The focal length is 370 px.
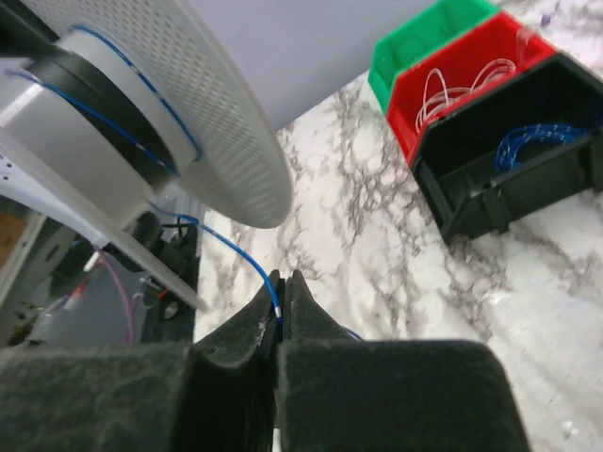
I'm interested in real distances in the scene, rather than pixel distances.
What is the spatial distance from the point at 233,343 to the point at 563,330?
324 millimetres

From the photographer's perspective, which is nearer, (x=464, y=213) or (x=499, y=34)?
(x=464, y=213)

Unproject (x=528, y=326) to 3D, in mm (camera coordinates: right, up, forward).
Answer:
(193, -84, 316)

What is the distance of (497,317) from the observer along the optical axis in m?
0.334

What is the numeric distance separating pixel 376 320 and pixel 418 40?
429 mm

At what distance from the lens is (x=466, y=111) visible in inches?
15.33

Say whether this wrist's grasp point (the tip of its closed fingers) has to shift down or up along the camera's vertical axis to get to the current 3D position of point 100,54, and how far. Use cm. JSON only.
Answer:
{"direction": "up", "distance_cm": 10.0}

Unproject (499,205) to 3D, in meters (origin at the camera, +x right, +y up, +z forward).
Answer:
(0.180, 0.021, 0.338)

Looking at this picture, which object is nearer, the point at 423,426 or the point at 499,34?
the point at 423,426

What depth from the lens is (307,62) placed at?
0.727m

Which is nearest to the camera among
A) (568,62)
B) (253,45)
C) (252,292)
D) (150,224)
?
(568,62)

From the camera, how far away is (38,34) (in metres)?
0.194

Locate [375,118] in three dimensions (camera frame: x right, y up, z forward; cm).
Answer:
(11.6, 18.1, 60.2)

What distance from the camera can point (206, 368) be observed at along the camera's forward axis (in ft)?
0.134

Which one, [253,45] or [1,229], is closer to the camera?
[253,45]

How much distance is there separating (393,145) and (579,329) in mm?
333

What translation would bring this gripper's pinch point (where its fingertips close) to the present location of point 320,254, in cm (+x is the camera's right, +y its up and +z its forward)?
(2.8, -1.6, 35.5)

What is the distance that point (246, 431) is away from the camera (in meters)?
0.060

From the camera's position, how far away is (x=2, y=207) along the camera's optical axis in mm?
2269

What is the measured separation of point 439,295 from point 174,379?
1.243ft

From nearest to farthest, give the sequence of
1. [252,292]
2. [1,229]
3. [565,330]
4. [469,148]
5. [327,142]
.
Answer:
[565,330]
[469,148]
[252,292]
[327,142]
[1,229]

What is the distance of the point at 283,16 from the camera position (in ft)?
2.184

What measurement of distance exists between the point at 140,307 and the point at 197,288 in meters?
0.150

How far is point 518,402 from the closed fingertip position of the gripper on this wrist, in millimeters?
255

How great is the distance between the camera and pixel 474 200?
12.92 inches

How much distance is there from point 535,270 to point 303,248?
28.8 centimetres

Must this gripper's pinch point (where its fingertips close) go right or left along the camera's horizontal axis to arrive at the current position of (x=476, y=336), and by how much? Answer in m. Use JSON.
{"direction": "right", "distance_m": 0.163}
